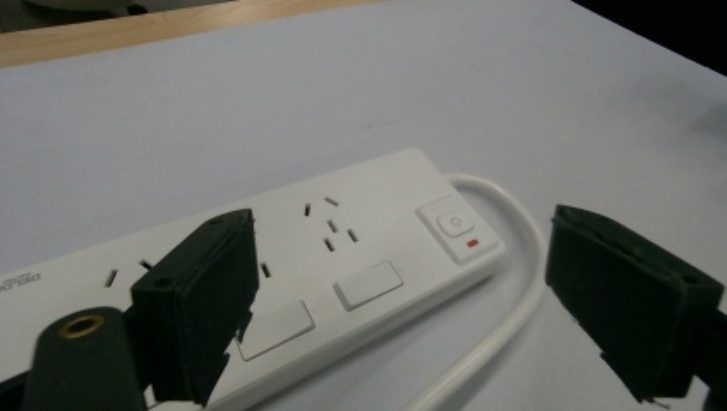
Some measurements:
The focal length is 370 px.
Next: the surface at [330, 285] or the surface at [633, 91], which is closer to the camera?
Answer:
surface at [330, 285]
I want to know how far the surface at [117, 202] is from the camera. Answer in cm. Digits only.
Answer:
20.6
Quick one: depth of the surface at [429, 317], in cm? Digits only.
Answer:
18.7
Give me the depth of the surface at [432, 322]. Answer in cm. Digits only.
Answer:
18.5
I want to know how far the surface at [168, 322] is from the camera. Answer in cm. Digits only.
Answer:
6.3
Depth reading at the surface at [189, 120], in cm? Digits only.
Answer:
25.6
